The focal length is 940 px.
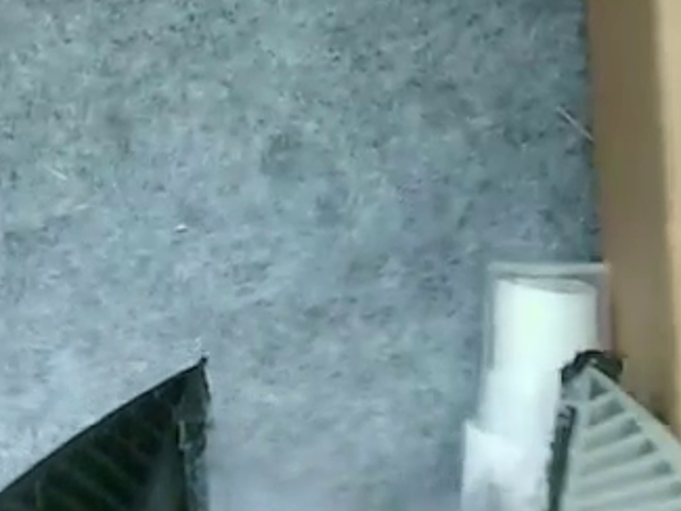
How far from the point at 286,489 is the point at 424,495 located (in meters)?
0.02

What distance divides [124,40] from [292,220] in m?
0.04

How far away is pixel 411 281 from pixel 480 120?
0.087 ft

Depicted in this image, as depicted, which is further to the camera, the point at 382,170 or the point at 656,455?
the point at 382,170

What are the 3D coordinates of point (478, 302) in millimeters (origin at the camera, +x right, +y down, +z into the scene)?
(21, 7, 149)

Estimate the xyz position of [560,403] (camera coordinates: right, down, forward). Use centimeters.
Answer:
(2.6, 1.7, 11.6)

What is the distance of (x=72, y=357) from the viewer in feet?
0.50

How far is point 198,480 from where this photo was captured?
126 millimetres

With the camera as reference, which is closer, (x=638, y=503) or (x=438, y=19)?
(x=638, y=503)

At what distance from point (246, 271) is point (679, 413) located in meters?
0.07

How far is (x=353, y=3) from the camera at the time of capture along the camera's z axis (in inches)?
5.68

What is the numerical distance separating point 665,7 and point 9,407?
0.371ft

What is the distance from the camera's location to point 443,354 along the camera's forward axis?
15.0cm

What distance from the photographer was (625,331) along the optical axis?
0.429 ft

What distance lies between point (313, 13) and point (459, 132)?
29mm

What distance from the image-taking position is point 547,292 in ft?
0.44

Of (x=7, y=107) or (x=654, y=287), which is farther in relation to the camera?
(x=7, y=107)

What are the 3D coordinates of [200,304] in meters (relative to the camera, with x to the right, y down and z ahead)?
(-0.022, 0.008, 0.150)

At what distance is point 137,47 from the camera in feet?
0.48

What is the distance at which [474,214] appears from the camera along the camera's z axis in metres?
0.15

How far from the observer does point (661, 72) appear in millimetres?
107

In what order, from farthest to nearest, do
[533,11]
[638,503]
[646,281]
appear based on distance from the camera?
[533,11] → [646,281] → [638,503]

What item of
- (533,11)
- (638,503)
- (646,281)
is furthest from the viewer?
(533,11)
